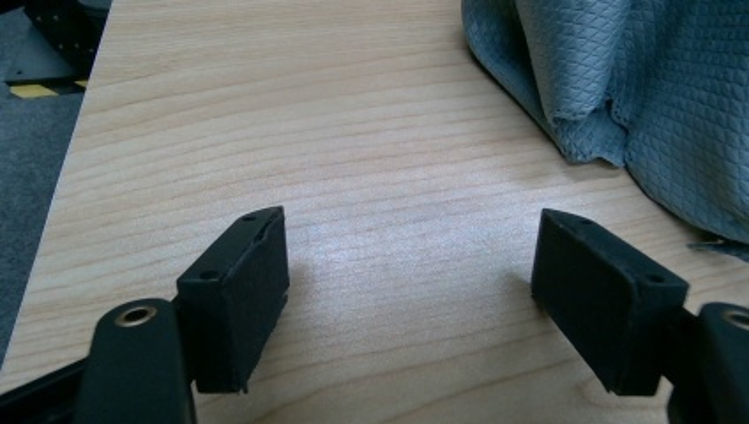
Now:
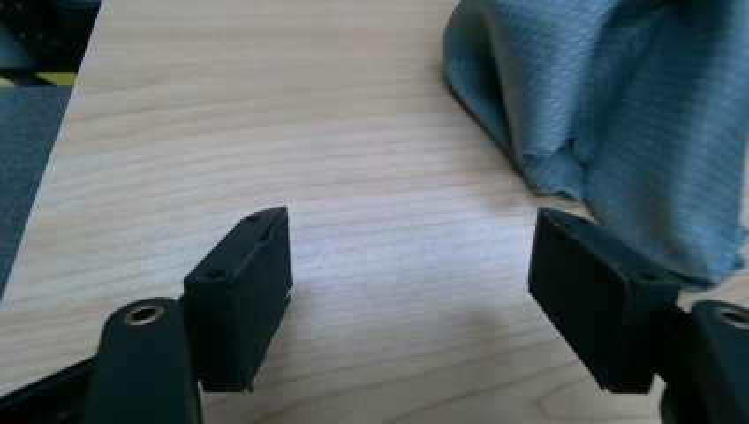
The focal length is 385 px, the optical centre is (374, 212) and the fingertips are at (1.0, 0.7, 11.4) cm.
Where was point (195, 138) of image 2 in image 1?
[207, 123]
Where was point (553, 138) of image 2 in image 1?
[588, 98]
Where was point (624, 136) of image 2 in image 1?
[672, 92]
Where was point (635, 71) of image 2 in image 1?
[682, 17]
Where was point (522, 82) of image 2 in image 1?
[551, 36]
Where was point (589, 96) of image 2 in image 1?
[628, 51]
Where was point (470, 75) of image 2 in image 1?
[493, 38]
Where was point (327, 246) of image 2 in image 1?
[344, 227]
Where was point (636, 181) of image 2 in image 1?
[688, 140]
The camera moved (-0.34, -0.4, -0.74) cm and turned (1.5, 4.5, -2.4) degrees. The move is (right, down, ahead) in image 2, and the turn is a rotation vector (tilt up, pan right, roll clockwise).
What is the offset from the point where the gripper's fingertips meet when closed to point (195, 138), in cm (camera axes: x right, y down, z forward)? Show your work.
In image 1: (207, 123)
Lens distortion: small
Without the rotation = (207, 123) rotated by (-1.5, -4.5, 2.4) degrees = (175, 123)
Disparity in x = 175 − 195 = -20 px
Pixels from centre = 175 − 374 = -199 px
Depth = (focal length × move right − pixels from centre × move ahead) / disparity = (385 × (-0.34) − (-199) × (-0.74)) / (-20) = (-130.9 − 147.26) / (-20) = -278.16 / (-20) = 13.9 cm
Right of the camera = (x − centre x) × depth / focal length = (195 − 374) × 13.9 / 385 = -6.5 cm
Down from the camera = (y − centre y) × depth / focal length = (138 − 212) × 13.9 / 385 = -2.7 cm
From the fingertips = (right, down, depth) − fingertips = (-6.5, -2.7, 13.9) − (1.0, 0.7, 11.4) = (-7.5, -3.4, 2.5) cm
Would closing now pinch that exact spot? no
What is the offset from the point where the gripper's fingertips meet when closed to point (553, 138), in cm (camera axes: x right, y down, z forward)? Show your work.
In image 1: (588, 98)
Lens distortion: small
Without the rotation = (588, 98) rotated by (-1.5, -4.5, 2.4) degrees = (553, 121)
Disparity in y = 121 − 138 = -17 px
Pixels from centre = 121 − 212 = -91 px
Depth = (focal length × move down − pixels from centre × move ahead) / disparity = (385 × (-0.4) − (-91) × (-0.74)) / (-17) = (-154 − 67.34) / (-17) = -221.34 / (-17) = 13.0 cm
Right of the camera = (x − centre x) × depth / focal length = (553 − 374) × 13.0 / 385 = 6.0 cm
Down from the camera = (y − centre y) × depth / focal length = (138 − 212) × 13.0 / 385 = -2.5 cm
From the fingertips = (right, down, depth) − fingertips = (6.0, -2.5, 13.0) − (1.0, 0.7, 11.4) = (5.0, -3.2, 1.6) cm
Would closing now pinch that exact spot? no
